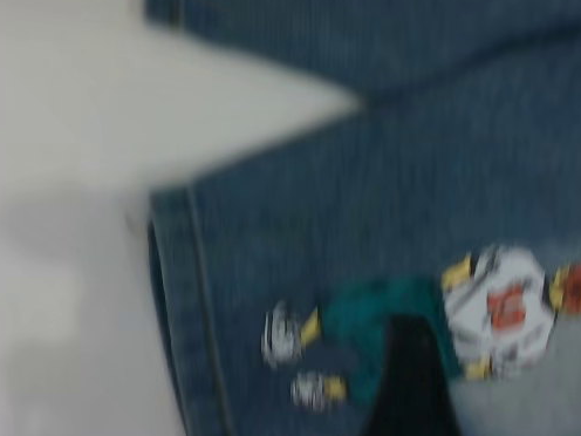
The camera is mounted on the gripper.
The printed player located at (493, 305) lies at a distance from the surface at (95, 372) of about 18.4 centimeters.
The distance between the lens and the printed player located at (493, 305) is 34.2 centimeters.
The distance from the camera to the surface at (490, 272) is 34.2 centimeters.
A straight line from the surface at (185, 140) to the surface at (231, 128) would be 2.1 centimeters long.
